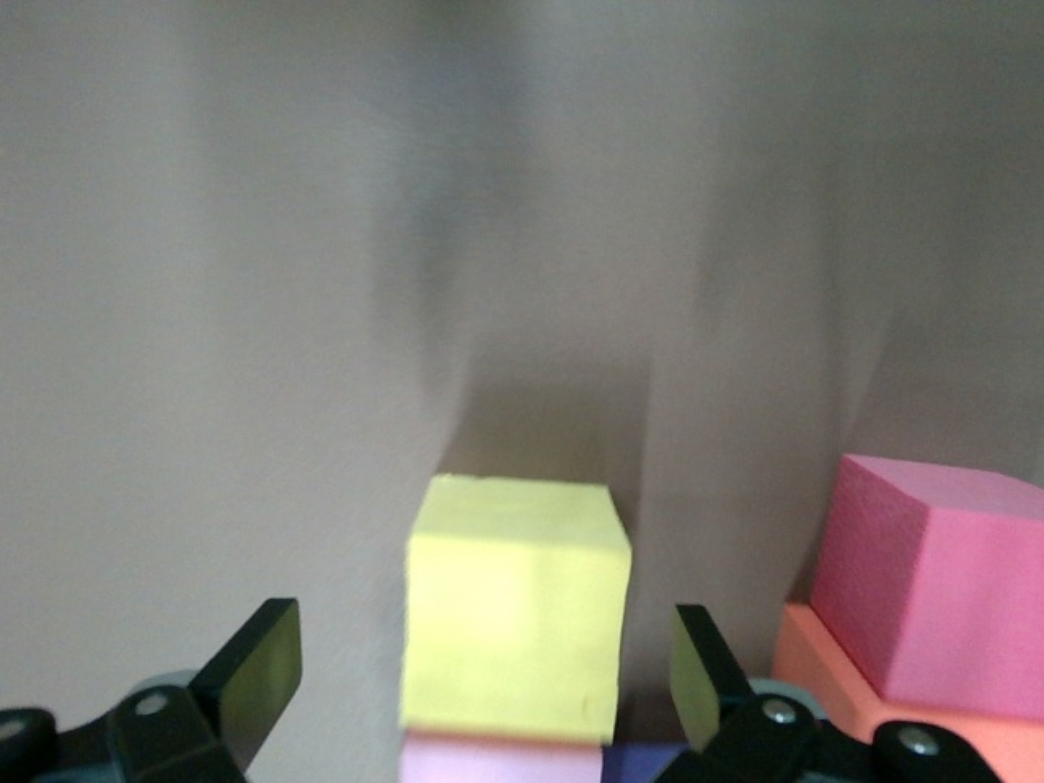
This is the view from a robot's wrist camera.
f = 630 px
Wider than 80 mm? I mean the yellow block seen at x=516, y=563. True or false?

False.

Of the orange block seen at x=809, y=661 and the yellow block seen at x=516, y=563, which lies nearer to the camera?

yellow block

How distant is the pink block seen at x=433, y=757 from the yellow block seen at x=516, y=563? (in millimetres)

68

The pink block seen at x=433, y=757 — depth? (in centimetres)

19

